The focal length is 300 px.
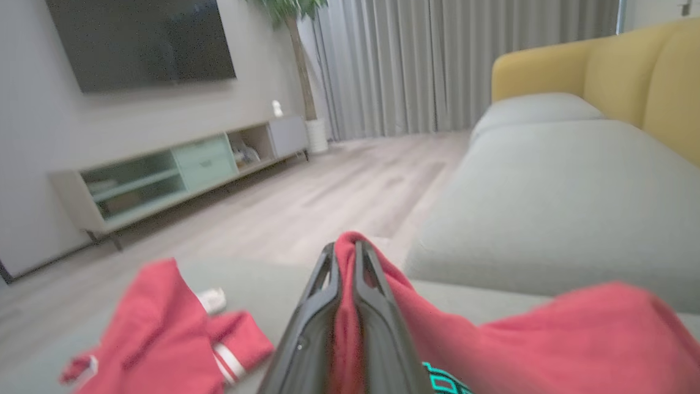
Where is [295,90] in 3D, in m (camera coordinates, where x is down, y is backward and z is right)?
(-1.174, -3.477, -0.618)

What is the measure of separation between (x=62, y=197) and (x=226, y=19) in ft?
6.354

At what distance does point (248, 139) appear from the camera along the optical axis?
2788 millimetres

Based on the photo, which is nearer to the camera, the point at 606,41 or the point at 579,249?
the point at 579,249

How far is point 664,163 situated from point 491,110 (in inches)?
58.03

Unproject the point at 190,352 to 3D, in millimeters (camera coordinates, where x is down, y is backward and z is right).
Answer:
(145, -263, -149)

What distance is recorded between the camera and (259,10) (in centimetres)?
303.2

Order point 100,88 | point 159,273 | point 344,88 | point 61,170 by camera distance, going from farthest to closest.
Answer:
1. point 344,88
2. point 100,88
3. point 61,170
4. point 159,273

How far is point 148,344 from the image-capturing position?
0.871ft

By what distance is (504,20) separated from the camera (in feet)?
9.562

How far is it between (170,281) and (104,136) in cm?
212.7

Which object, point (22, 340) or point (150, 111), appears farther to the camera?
point (150, 111)

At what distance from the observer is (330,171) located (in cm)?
258.1

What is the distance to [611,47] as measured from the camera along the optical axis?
154.1 cm

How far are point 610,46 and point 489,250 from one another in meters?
1.794

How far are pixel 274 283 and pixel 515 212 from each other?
0.437m

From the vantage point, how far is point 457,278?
0.490m

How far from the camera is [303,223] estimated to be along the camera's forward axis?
5.294ft

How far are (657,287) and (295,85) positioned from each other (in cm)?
353.2

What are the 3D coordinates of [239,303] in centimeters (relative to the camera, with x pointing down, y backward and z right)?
(14.2, -38.7, -14.7)

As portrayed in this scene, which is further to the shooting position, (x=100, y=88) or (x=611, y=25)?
(x=611, y=25)

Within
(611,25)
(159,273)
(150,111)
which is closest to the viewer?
(159,273)

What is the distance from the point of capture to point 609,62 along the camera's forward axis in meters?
1.529
